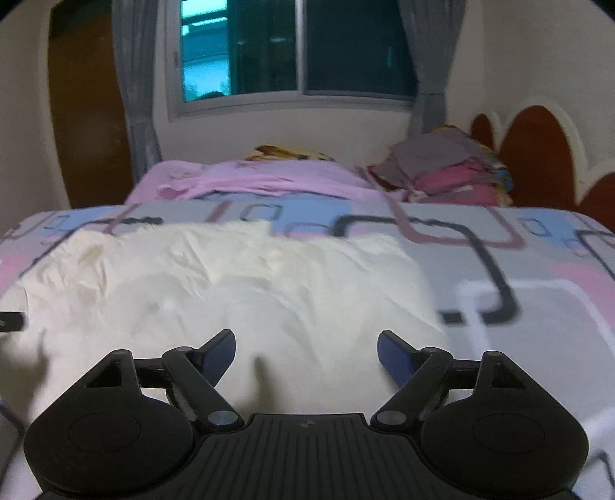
Tell me the distance from the camera to the point at column 143, row 50. Reply in plain English.
About 1.19 m from the camera.

Looking at this photo, would you say the point at column 373, row 183 is nearer to the camera than the point at column 489, row 181? (Y/N)
N.

How far away does the point at column 92, row 147 sit from the point where this was shot? Reply in plain English.
About 1.58 m.

For this photo, is the point at column 279, row 32 or the point at column 481, row 351 closer to the camera? Reply in plain English.
The closer one is the point at column 481, row 351.

How far does the point at column 398, row 71 lie from the point of view of this shot? Reply in plain English.
It's roughly 1.47 m from the lens.

